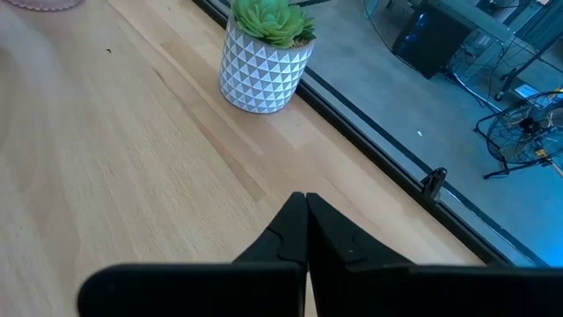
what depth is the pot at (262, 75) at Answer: Depth: 406 millimetres.
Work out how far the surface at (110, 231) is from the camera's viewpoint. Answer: 306 millimetres from the camera.
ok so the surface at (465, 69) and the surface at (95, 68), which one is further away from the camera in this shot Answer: The surface at (465, 69) is the more distant one.
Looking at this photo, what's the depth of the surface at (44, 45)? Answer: 429 millimetres or so.
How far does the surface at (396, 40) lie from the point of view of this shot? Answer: Approximately 2667 millimetres.
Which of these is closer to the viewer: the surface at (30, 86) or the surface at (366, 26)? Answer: Looks like the surface at (30, 86).
